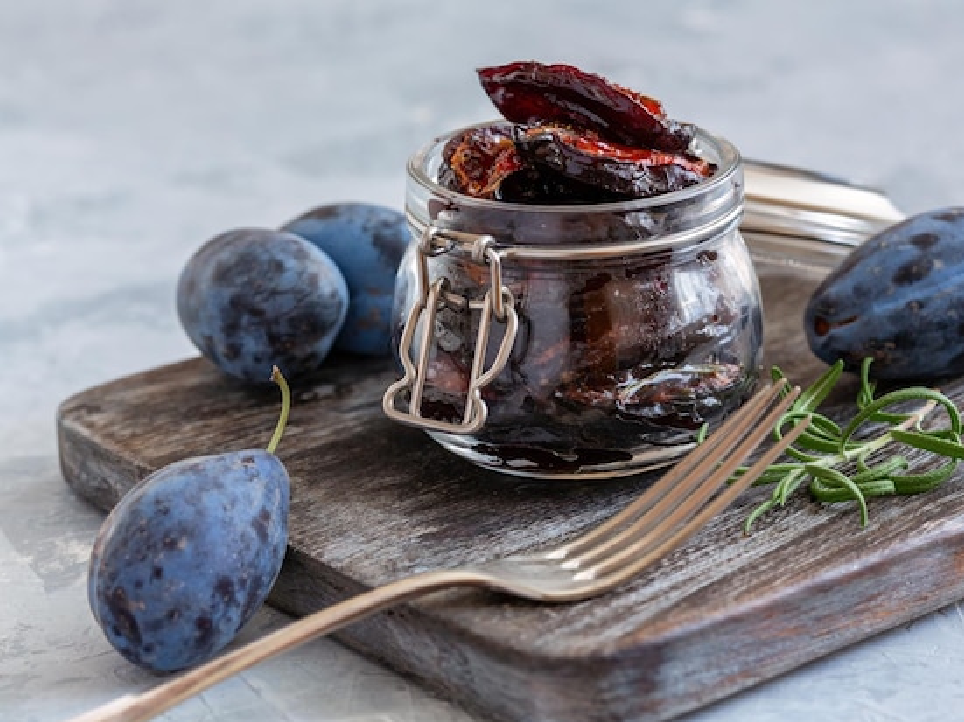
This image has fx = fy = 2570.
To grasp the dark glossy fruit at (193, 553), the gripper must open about 3.4 cm.
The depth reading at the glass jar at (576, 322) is 54.0 cm.
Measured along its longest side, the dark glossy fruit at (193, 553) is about 6.3 cm.
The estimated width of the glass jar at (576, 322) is 7.6 cm.
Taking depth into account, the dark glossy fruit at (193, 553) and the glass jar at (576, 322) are 9.5 cm apart.
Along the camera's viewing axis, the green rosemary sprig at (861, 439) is 58.7 cm out.
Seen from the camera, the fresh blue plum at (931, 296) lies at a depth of 60.7 cm.
